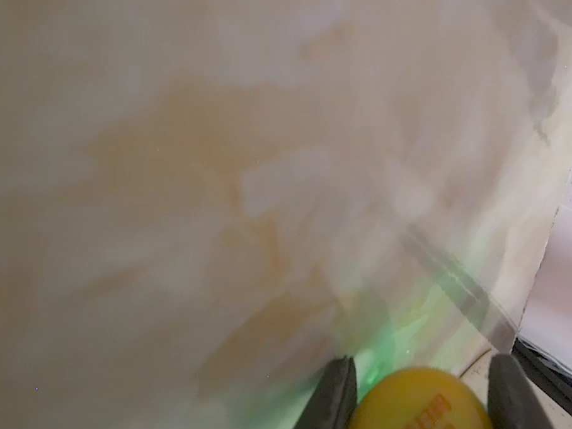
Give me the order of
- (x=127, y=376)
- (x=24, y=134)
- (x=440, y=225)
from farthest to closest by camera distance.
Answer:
(x=440, y=225), (x=127, y=376), (x=24, y=134)

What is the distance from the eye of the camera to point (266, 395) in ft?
0.285

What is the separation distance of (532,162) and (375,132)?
8.6 centimetres

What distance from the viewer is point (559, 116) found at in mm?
108

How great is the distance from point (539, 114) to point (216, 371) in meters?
0.090

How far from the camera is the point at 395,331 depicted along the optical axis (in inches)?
4.63

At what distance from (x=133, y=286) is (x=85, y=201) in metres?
0.012

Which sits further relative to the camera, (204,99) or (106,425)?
(106,425)

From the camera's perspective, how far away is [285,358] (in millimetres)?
82

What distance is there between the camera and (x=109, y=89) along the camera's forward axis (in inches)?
1.41

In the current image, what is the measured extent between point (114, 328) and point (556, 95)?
10.5cm

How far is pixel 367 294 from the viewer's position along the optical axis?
0.090 metres

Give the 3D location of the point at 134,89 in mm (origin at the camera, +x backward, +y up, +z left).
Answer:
(-37, 9, 11)

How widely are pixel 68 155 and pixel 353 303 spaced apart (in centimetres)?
6.2

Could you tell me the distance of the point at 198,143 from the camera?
0.043m

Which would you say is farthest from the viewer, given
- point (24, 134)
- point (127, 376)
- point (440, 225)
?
point (440, 225)

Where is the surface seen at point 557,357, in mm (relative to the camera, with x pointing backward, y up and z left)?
(-564, -200, -391)

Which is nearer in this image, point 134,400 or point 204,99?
point 204,99

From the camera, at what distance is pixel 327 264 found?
0.072m

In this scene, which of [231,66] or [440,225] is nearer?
[231,66]

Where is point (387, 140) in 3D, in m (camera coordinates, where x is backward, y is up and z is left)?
(-0.061, 0.010, -0.015)

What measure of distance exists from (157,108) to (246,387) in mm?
54

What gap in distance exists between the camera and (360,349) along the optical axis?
10.7 centimetres
